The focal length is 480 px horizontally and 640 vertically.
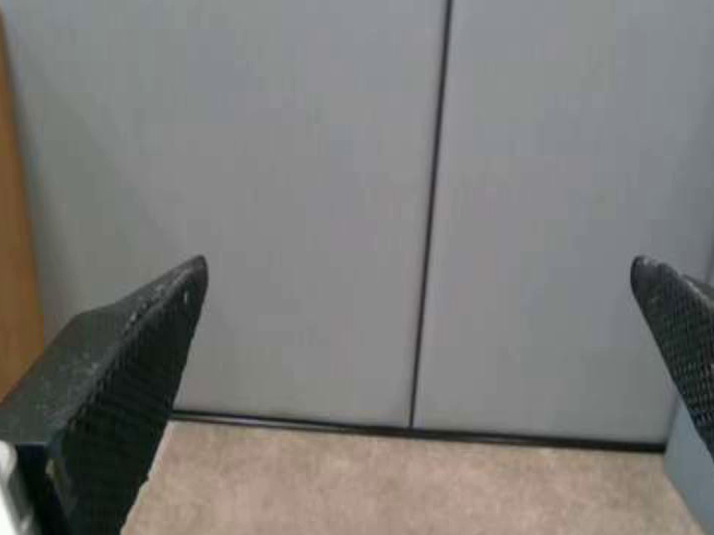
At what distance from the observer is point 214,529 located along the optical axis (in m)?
0.63

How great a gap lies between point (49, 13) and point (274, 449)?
534mm

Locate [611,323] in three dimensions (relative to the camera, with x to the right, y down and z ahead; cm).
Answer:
(39.6, 6.5, 73.0)

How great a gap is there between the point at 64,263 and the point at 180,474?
11.16 inches

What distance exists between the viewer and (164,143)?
2.149 ft

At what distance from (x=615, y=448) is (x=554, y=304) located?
251mm

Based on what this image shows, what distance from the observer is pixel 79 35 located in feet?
2.02

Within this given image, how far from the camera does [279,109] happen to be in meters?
0.64

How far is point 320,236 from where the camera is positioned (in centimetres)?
69.3

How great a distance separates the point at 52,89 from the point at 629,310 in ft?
2.79

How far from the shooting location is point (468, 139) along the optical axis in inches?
25.56

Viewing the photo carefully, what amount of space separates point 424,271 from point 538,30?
0.947 ft

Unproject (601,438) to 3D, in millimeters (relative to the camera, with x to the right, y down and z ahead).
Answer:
(416, 218, 799)

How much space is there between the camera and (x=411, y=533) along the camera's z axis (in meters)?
0.65

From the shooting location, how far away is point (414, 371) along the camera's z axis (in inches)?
29.92

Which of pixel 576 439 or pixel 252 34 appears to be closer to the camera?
pixel 252 34

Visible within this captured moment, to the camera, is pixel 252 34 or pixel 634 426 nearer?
pixel 252 34

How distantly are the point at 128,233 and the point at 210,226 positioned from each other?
116 millimetres

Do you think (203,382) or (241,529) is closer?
(241,529)

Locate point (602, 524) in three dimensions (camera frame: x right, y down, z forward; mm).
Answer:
(356, 280, 683)

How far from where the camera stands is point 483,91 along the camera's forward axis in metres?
0.63
